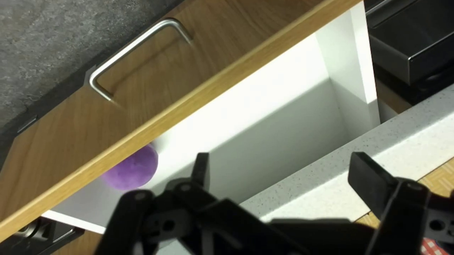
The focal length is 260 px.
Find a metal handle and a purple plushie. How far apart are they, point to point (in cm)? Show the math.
Metal handle: at (131, 49), depth ≈ 24.0 cm
Purple plushie: at (133, 168), depth ≈ 33.1 cm
Offset across the image ≈ 12.8 cm
Depth offset = 33.1 − 24.0 = 9.1 cm
Total distance = √(offset across the image² + depth offset²) = √(12.8² + 9.1²) = 15.7 cm
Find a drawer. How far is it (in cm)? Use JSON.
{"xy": [213, 83], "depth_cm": 20.0}
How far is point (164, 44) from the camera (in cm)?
27.4
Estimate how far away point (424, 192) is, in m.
0.11
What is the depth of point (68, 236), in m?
0.45
